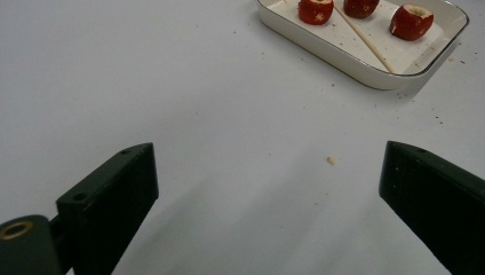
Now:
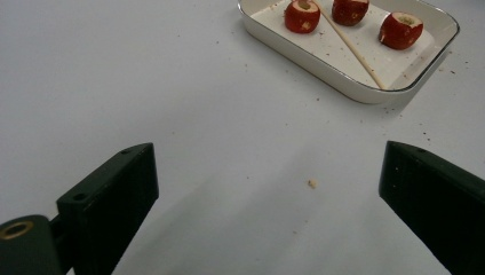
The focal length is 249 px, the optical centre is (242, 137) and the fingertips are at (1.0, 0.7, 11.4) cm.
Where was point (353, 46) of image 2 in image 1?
[365, 36]
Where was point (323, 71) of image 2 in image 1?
[337, 59]
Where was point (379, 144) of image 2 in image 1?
[393, 127]
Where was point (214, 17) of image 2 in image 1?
[230, 10]
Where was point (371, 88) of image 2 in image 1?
[385, 73]
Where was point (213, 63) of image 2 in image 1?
[231, 51]
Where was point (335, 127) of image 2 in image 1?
[350, 111]
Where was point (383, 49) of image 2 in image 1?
[394, 40]
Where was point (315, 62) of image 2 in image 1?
[330, 50]
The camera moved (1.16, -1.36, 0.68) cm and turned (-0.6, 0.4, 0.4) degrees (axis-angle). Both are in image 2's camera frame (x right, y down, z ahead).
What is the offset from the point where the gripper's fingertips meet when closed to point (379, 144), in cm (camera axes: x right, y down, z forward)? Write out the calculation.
Match in image 1: (393, 127)
Lens distortion: small
Corrected for the turn = (393, 127) rotated by (0.6, -0.4, -0.4) degrees = (391, 123)
Parallax in y = 123 - 144 = -21 px
Pixels from centre = 123 - 137 = -14 px
Depth = (focal length * move down - pixels from centre * move ahead) / parallax = (249 * (-1.36) - (-14) * 0.68) / (-21) = (-338.64 - (-9.52)) / (-21) = -329.12 / (-21) = 15.7 cm
Right of the camera = (x - centre x) * depth / focal length = (379 - 242) * 15.7 / 249 = 8.6 cm
Down from the camera = (y - centre y) * depth / focal length = (144 - 137) * 15.7 / 249 = 0.4 cm
Offset = (right, down, depth) - fingertips = (8.6, 0.4, 15.7) - (1.0, 0.7, 11.4) = (7.6, -0.3, 4.3) cm
If I closed now, would that point be between the fingertips? no
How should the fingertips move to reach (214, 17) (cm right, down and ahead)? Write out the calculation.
Match in image 1: (230, 10)
Lens distortion: small
Corrected for the turn = (230, 10) rotated by (0.6, -0.4, -0.4) degrees = (227, 7)
Parallax in x = 227 - 214 = 13 px
Pixels from centre = 227 - 242 = -15 px
Depth = (focal length * move right - pixels from centre * move ahead) / parallax = (249 * 1.16 - (-15) * 0.68) / 13 = (288.84 - (-10.2)) / 13 = 299.04 / 13 = 23.0 cm
Right of the camera = (x - centre x) * depth / focal length = (214 - 242) * 23.0 / 249 = -2.6 cm
Down from the camera = (y - centre y) * depth / focal length = (17 - 137) * 23.0 / 249 = -11.1 cm
Offset = (right, down, depth) - fingertips = (-2.6, -11.1, 23.0) - (1.0, 0.7, 11.4) = (-3.6, -11.8, 11.6) cm
If I closed now, would that point be between the fingertips? no
